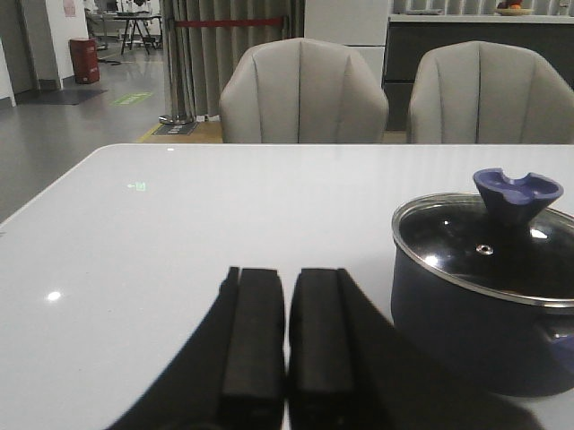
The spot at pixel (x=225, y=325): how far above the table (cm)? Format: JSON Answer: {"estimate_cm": 20}
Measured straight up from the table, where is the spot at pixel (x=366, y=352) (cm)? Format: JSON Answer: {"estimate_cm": 21}
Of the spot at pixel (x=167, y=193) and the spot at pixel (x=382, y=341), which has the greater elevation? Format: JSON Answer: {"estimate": "spot at pixel (x=382, y=341)"}
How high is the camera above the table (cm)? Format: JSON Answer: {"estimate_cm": 26}
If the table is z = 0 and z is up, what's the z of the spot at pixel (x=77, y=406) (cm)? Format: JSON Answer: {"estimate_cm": 0}
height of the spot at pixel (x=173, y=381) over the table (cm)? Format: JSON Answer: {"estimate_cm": 21}
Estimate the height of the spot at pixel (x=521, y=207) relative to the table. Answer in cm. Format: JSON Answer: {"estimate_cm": 13}
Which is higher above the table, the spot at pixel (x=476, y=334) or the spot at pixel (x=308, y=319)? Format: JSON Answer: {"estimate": "spot at pixel (x=308, y=319)"}
